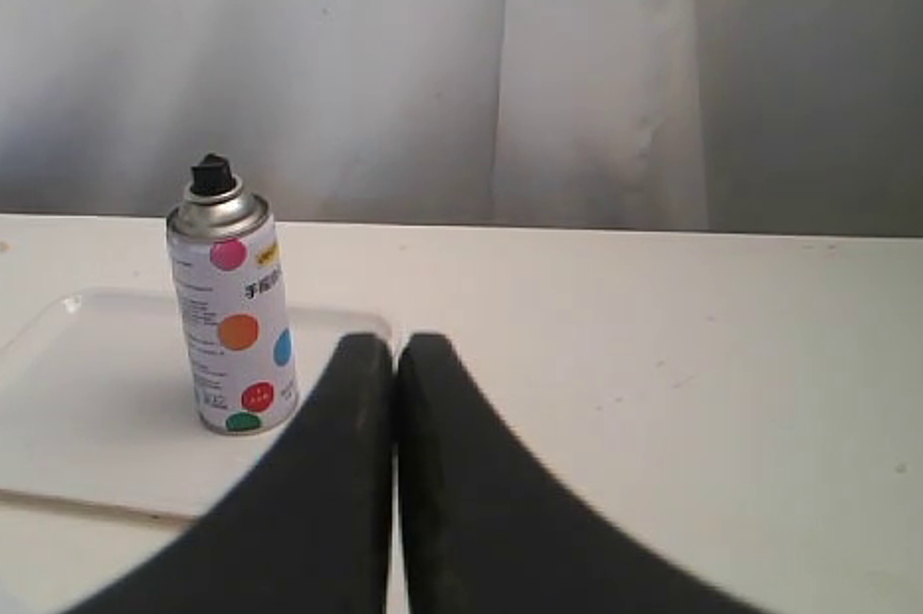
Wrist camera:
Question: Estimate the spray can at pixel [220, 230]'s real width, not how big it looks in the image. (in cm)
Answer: 5.6

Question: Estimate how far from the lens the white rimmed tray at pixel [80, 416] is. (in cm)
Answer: 59.4

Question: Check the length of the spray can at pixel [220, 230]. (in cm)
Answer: 16.4

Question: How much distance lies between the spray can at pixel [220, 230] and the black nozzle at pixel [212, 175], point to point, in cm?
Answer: 3.1

